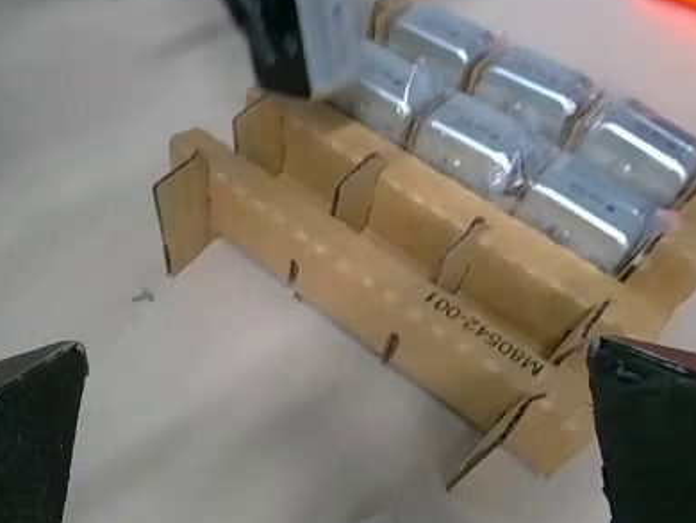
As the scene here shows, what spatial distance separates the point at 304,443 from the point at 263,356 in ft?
0.12

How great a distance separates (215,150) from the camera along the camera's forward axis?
0.858 feet

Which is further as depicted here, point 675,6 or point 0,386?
point 675,6

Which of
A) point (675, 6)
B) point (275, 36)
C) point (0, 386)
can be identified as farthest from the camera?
point (675, 6)

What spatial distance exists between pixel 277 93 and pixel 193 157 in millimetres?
38

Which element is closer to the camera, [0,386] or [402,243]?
[0,386]

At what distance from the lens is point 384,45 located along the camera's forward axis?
32.1 centimetres

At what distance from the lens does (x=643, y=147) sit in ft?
0.93

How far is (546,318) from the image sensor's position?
25.7 centimetres

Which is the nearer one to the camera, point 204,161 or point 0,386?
point 0,386

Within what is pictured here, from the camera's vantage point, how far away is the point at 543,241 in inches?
10.27

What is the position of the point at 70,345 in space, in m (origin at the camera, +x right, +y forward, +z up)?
(-0.038, 0.094, -0.012)

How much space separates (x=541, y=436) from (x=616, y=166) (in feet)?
0.39

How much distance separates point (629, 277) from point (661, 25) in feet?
0.74

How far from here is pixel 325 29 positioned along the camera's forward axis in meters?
0.24

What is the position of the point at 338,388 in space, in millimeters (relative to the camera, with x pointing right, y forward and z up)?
(-4, 255, -46)

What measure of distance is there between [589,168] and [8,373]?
0.24 metres

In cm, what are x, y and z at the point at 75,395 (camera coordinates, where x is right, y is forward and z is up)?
(-3.8, 9.3, -1.8)

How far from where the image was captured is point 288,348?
26.2 cm

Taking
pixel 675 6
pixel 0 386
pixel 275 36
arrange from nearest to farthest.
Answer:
pixel 0 386, pixel 275 36, pixel 675 6

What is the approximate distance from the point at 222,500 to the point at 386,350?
77 mm

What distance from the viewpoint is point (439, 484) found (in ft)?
0.78

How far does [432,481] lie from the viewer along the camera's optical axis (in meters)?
0.24
